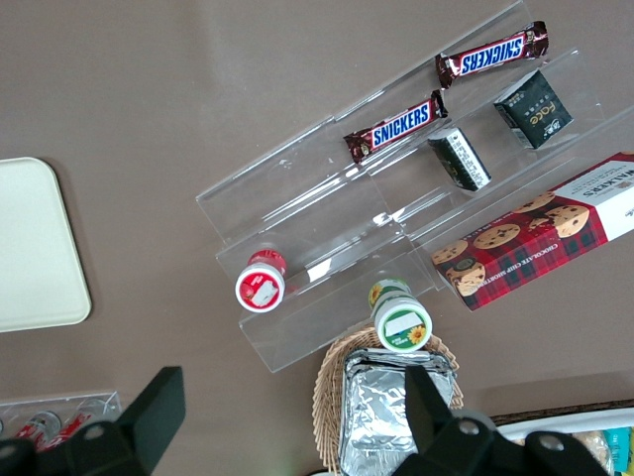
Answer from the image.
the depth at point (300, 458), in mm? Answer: Maybe 671 mm.
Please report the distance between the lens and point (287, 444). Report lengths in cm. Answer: The depth is 66.3 cm.
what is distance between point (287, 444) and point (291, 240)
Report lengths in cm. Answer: Straight line: 35.6 cm.
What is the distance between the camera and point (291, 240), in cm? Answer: Looks like 57.6 cm.
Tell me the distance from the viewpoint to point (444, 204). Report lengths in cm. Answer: Depth: 56.8 cm.
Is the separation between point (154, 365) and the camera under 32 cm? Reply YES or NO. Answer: NO
